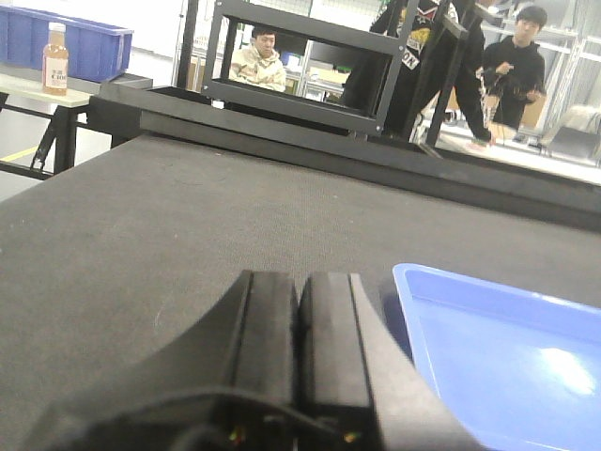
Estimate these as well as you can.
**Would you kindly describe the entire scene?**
A dark gripper extends over a dark, flat work surface, with a shallow blue container to its right. Behind the surface, dark metal framing crosses the view, and several people are visible in a brightly lit room. At the upper left, a bottle of amber-coloured liquid stands on a table, with a large blue container behind it.

**distance camera the dark mat at (140, 245)
I need it in millimetres.**
Around 510 mm.

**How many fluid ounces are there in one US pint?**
There are 16 US fluid ounces in one US pint.

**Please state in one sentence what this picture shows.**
The picture shows a gripper above a dark work surface beside a blue container, with people and metal framing in the background.

**camera to the blue tray at (508, 358) distance pls
I need it in millimetres.**
I'd say 452 mm.

